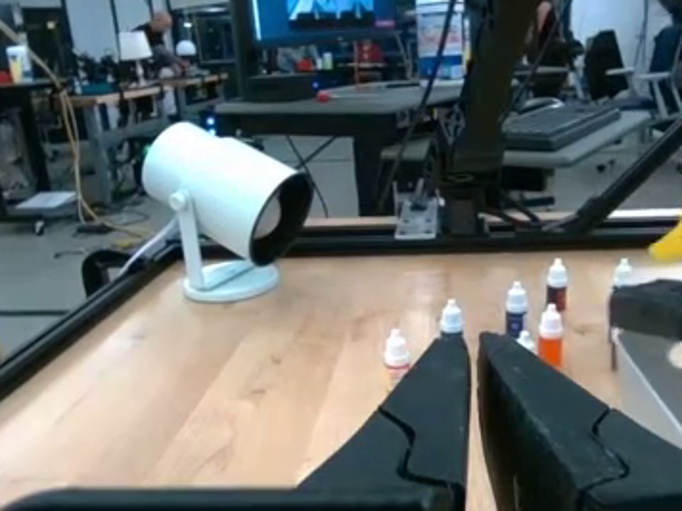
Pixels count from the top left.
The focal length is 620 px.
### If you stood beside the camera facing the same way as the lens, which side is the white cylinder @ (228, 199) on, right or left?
left

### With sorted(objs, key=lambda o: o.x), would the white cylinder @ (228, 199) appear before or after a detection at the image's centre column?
before

